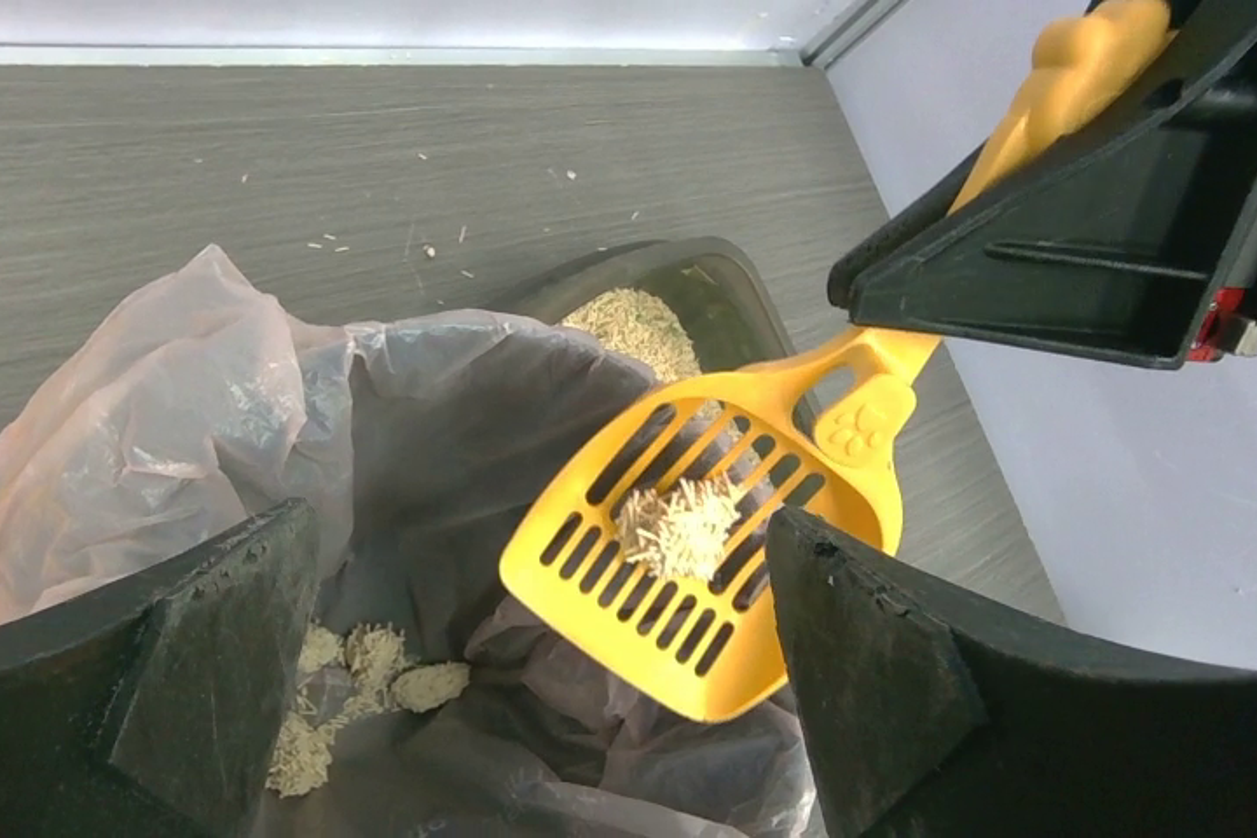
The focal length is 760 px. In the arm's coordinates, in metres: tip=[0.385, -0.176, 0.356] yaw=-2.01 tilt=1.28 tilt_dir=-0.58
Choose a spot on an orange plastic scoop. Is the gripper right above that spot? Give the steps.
Orange plastic scoop: pixel (680, 632)
Spot straight below the gripper: (290, 648)
Error right in the image ~ 0.095 m
Error up in the image ~ -0.009 m (as if seen from straight overhead; perspective puts the point's pixel above the landing spot)
Image right, in the arm's axes = (cos(yaw), sin(yaw)) = (cos(-2.01), sin(-2.01)) = (-0.425, -0.905)
Image up, in the arm's axes = (-sin(yaw), cos(yaw)) = (0.905, -0.425)
Move = error right * image right + error up * image up = 0.095 * (-0.425, -0.905) + (-0.009) * (0.905, -0.425) = (-0.049, -0.082) m
Target = tip + move = (0.385, -0.176) + (-0.049, -0.082) = (0.336, -0.258) m
Length of the move = sqrt((-0.049)**2 + (-0.082)**2) = 0.096 m
Lined up (within 0.02 m)? 0.096 >= 0.02, so no
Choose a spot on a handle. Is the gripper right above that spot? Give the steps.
Handle: pixel (1095, 51)
Spot straight below the gripper: (290, 648)
Error right in the image ~ 0.113 m
Error up in the image ~ 0.112 m
Image right, in the arm's axes = (cos(yaw), sin(yaw)) = (cos(-2.01), sin(-2.01)) = (-0.425, -0.905)
Image up, in the arm's axes = (-sin(yaw), cos(yaw)) = (0.905, -0.425)
Move = error right * image right + error up * image up = 0.113 * (-0.425, -0.905) + 0.112 * (0.905, -0.425) = (0.053, -0.150) m
Target = tip + move = (0.385, -0.176) + (0.053, -0.150) = (0.438, -0.326) m
Length of the move = sqrt(0.053**2 + (-0.150)**2) = 0.159 m
Lined up (within 0.02 m)? 0.159 >= 0.02, so no
